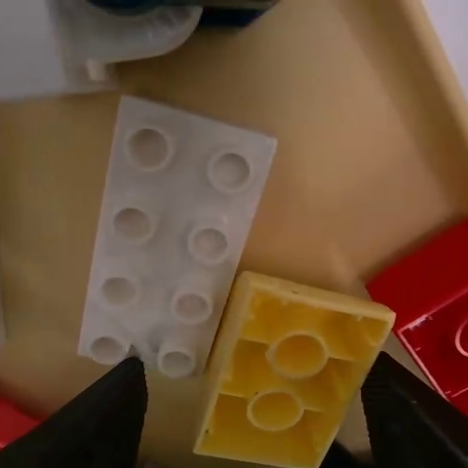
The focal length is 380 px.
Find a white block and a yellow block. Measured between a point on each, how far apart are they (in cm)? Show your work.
White block: pixel (168, 229), depth ≈ 8.1 cm
Yellow block: pixel (277, 409), depth ≈ 8.5 cm
Difference across the image ≈ 4.7 cm
Depth difference = 8.5 − 8.1 = 0.4 cm
Total distance = √(difference across the image² + depth difference²) = √(4.7² + 0.4²) = 4.7 cm
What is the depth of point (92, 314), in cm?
8.8
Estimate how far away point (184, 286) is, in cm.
8.3
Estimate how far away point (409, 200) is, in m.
0.09
